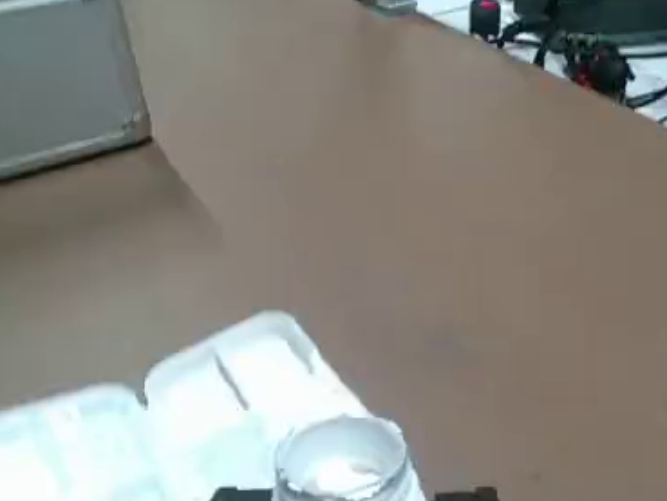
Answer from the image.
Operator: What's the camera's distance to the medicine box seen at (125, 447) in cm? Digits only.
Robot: 29.3
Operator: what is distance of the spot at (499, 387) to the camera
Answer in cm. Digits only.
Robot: 32.3
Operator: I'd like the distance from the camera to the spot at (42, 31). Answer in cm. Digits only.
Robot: 47.8
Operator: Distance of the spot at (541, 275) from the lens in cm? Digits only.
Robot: 38.9
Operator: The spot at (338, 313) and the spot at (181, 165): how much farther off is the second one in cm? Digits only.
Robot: 14.9
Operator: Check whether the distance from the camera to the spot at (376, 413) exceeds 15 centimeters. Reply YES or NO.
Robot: YES
